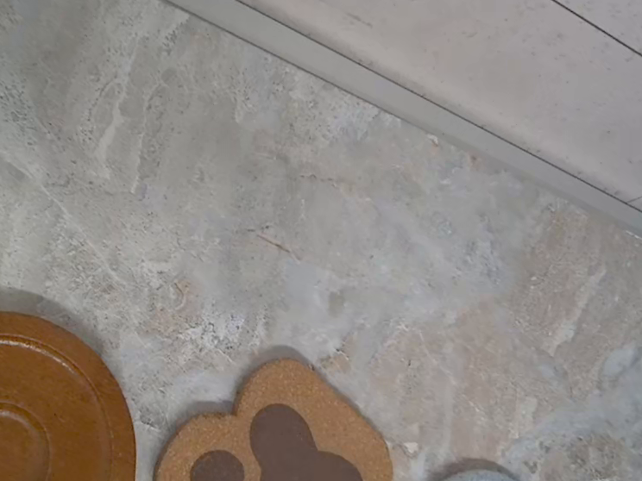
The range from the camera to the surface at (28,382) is 0.210 m.
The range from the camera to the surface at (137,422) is 0.238 m.
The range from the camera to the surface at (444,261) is 0.350 m.
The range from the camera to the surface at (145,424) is 0.239 m.
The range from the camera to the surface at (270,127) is 0.309 m.
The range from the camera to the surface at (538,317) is 0.379 m.
